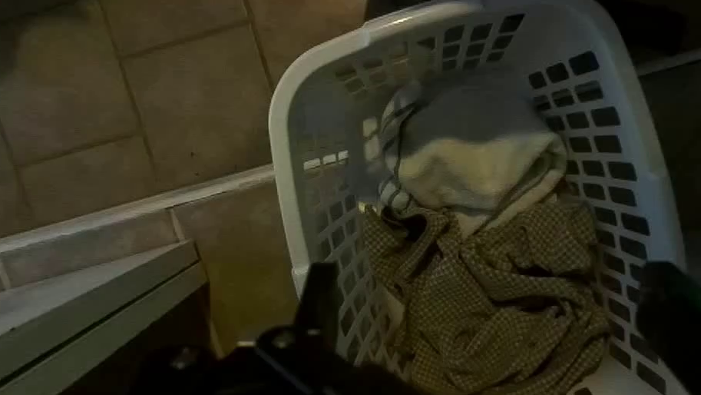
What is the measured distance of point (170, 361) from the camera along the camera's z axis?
0.352ft

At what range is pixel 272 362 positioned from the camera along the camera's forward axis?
0.109 meters

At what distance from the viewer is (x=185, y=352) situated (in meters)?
0.109

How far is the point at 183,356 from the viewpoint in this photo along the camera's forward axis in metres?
0.109
